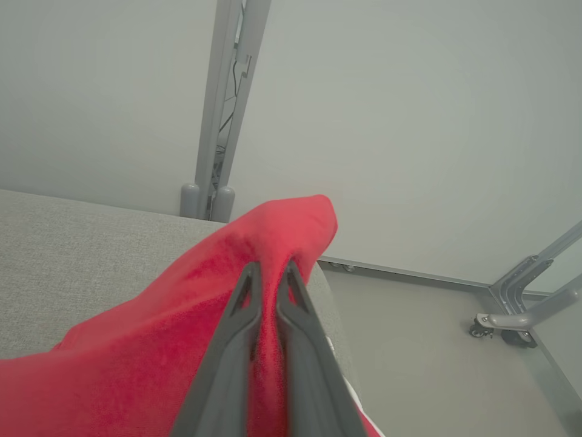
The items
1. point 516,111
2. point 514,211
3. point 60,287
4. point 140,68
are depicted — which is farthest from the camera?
point 514,211

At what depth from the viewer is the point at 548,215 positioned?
2.196 feet

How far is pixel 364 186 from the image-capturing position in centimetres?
64.2

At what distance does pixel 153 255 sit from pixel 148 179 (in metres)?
0.32

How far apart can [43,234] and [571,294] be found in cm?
108.8

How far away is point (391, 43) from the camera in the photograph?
1.608 feet

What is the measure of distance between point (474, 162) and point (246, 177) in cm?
43.9

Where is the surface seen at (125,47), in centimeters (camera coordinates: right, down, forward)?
(-25.1, -26.0, 44.8)

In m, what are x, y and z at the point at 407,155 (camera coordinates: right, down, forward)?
(0.221, -0.119, 0.603)

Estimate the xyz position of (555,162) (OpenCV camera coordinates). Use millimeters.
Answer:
(490, -104, 594)

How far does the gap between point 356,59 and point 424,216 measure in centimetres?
35.8

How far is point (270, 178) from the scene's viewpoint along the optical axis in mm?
622

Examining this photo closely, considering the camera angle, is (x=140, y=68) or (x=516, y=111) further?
(x=516, y=111)

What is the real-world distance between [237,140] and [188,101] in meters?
0.11

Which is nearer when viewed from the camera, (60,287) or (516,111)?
(60,287)

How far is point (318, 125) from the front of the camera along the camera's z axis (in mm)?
564

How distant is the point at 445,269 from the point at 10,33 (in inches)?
38.19

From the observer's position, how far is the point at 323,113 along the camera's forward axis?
550 millimetres

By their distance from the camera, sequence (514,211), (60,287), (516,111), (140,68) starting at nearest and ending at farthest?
1. (60,287)
2. (140,68)
3. (516,111)
4. (514,211)

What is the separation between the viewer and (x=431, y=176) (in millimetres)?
628

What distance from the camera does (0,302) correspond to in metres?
0.22

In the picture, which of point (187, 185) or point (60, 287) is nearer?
point (60, 287)

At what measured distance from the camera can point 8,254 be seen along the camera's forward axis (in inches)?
10.13
